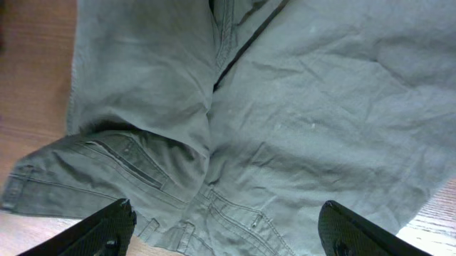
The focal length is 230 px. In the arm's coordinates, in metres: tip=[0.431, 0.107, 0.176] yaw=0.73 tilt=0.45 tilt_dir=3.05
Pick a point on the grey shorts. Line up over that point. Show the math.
Grey shorts: pixel (322, 125)
Where the gripper would land: (276, 141)
Offset right in the picture ≈ 0.050 m
Offset up in the picture ≈ 0.021 m
Picture right, in the arm's axes = (cos(yaw), sin(yaw)) = (cos(0.73), sin(0.73)) = (0.745, 0.667)
Picture up, in the arm's axes = (-sin(yaw), cos(yaw)) = (-0.667, 0.745)
Move = offset right × picture right + offset up × picture up = 0.050 × (0.745, 0.667) + 0.021 × (-0.667, 0.745) = (0.023, 0.049) m
New position = tip + move = (0.431, 0.107) + (0.023, 0.049) = (0.454, 0.156) m
Length of the move = √(0.023² + 0.049²) = 0.054 m
Already lined up (within 0.02 m)? 0.054 ≥ 0.02, so no
